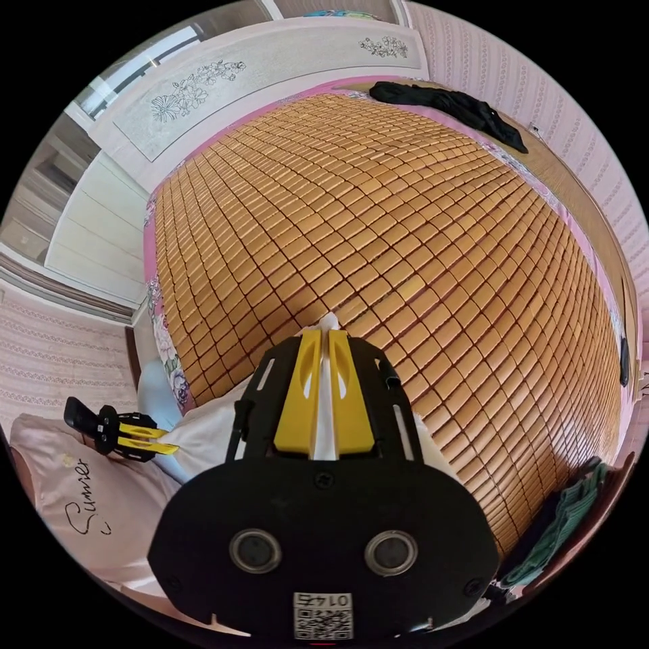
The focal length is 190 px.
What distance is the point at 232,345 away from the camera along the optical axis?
0.238 m

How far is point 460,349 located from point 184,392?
0.400 meters

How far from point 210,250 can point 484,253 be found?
0.442 metres

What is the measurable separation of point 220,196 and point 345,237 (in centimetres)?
31.6

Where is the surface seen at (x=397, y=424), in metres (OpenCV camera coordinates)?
(0.027, 0.035, 0.063)

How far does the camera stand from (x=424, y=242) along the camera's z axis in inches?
8.76

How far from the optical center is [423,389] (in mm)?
193

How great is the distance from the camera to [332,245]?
24.2 centimetres

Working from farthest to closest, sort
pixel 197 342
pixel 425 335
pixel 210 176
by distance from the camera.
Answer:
pixel 210 176, pixel 197 342, pixel 425 335

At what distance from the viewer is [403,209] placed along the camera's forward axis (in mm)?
235

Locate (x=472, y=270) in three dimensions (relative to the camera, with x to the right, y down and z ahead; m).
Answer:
(0.202, -0.082, 0.206)

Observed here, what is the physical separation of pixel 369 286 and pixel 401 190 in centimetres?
18.3

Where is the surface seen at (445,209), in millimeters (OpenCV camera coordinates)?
(187, -189, 226)

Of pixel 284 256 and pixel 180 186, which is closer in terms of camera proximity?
pixel 284 256

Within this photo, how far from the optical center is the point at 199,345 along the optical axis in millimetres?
251

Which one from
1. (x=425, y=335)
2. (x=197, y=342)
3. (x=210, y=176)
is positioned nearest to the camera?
(x=425, y=335)

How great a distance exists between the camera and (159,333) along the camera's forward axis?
11.19 inches

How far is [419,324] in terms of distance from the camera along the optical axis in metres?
0.208

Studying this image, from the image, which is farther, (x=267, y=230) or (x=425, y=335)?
(x=267, y=230)

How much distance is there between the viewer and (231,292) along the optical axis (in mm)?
254

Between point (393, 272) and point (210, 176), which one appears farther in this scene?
point (210, 176)

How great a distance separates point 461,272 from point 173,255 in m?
0.522

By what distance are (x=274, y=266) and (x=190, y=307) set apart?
0.526 feet
